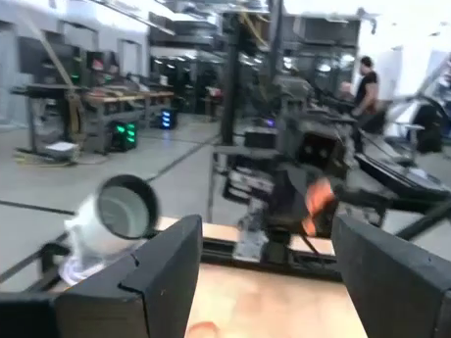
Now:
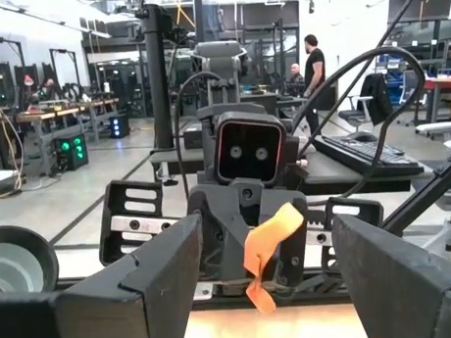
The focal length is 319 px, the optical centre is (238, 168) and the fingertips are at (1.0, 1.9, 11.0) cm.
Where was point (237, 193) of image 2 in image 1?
[306, 175]
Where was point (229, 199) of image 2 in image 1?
[301, 177]
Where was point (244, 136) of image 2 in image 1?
[315, 141]
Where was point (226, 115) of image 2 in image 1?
[305, 124]
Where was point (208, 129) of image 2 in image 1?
[290, 129]
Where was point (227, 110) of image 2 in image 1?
[305, 120]
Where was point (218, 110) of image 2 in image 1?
[295, 120]
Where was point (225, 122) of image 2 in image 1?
[306, 131]
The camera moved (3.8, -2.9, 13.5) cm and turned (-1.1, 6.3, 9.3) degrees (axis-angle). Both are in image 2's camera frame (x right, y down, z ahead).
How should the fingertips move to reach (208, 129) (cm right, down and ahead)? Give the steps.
Same point in image 1: (290, 129)
Lens distortion: small
With the camera's turn undone = (290, 129) rotated by (1.1, -6.3, -9.3) degrees = (247, 118)
Parallax in x = 247 - 208 = 39 px
Pixels from centre = 247 - 238 = 9 px
Depth = (focal length * move right - pixels from centre * move ahead) / parallax = (319 * 3.8 - 9 * 13.5) / 39 = (1212.2 - 121.5) / 39 = 1090.7 / 39 = 28.0 cm
Right of the camera = (x - centre x) * depth / focal length = (208 - 238) * 28.0 / 319 = -2.6 cm
Down from the camera = (y - centre y) * depth / focal length = (129 - 168) * 28.0 / 319 = -3.4 cm
Offset = (right, down, depth) - fingertips = (-2.6, -3.4, 28.0) - (1.0, 1.9, 11.0) = (-3.6, -5.3, 17.0) cm
Between the fingers? no
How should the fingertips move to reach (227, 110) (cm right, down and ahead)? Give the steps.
Same point in image 1: (305, 120)
Lens distortion: small
With the camera's turn undone = (305, 120) rotated by (1.1, -6.3, -9.3) degrees = (260, 107)
Parallax in x = 260 - 227 = 33 px
Pixels from centre = 260 - 238 = 22 px
Depth = (focal length * move right - pixels from centre * move ahead) / parallax = (319 * 3.8 - 22 * 13.5) / 33 = (1212.2 - 297) / 33 = 915.2 / 33 = 27.7 cm
Right of the camera = (x - centre x) * depth / focal length = (227 - 238) * 27.7 / 319 = -1.0 cm
Down from the camera = (y - centre y) * depth / focal length = (110 - 168) * 27.7 / 319 = -5.0 cm
Offset = (right, down, depth) - fingertips = (-1.0, -5.0, 27.7) - (1.0, 1.9, 11.0) = (-2.0, -6.9, 16.7) cm
Between the fingers? no
